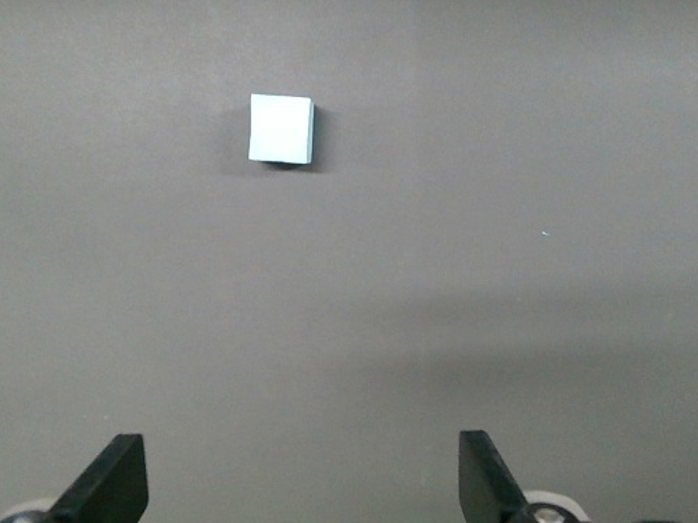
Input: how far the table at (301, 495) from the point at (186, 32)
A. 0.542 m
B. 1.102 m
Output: A.
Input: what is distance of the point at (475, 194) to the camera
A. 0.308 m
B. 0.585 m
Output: B.
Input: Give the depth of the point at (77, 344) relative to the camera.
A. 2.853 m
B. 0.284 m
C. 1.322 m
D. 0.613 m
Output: D.
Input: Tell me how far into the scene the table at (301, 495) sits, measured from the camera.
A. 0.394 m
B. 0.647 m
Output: B.
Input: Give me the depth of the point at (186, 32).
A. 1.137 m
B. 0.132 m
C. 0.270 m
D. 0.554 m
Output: D.
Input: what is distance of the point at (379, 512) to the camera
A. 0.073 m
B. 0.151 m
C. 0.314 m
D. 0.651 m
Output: D.
